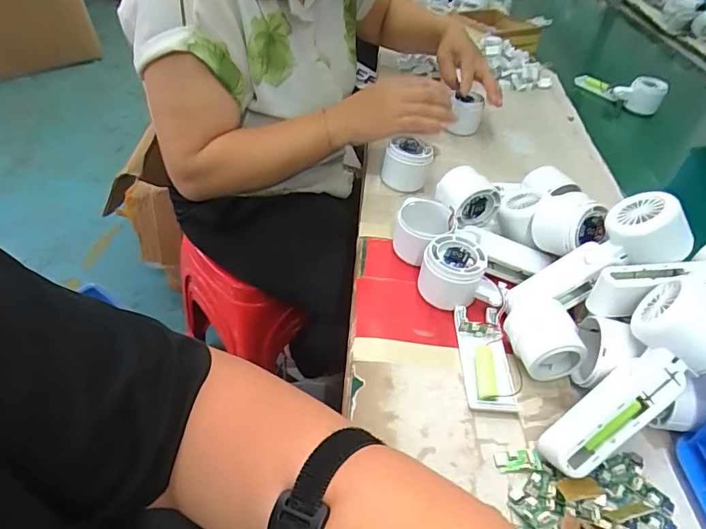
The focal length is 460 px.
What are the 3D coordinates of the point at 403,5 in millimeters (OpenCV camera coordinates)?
(76, -389, 693)

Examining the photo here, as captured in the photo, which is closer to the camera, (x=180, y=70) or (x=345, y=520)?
(x=345, y=520)

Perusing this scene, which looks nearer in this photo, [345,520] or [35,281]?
[345,520]

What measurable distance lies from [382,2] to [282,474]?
0.664 meters

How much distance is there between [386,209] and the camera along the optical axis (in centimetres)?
55.9

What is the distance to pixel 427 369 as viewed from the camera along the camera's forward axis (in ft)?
1.282

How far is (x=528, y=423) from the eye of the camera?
36.1 centimetres

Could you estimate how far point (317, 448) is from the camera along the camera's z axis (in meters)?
0.264

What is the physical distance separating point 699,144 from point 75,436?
0.978 meters

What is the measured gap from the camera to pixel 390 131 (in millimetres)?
564

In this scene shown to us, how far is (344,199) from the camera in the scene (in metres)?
0.791

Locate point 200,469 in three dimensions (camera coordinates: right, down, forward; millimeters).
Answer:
(-98, 132, 299)

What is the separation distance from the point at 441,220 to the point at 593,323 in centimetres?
17.3

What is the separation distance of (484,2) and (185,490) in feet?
3.770

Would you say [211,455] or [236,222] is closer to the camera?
[211,455]

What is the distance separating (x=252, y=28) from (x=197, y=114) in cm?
13.4

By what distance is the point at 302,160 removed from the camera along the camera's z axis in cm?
57.8

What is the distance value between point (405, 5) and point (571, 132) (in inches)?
12.47

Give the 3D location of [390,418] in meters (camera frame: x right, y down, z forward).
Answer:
(0.028, 0.118, 0.353)

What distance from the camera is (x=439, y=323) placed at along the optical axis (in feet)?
1.408

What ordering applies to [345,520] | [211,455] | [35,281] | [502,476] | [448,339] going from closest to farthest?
[345,520] < [35,281] < [211,455] < [502,476] < [448,339]

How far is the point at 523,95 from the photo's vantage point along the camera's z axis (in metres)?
0.838

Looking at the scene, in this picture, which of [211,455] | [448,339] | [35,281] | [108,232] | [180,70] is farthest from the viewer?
[108,232]
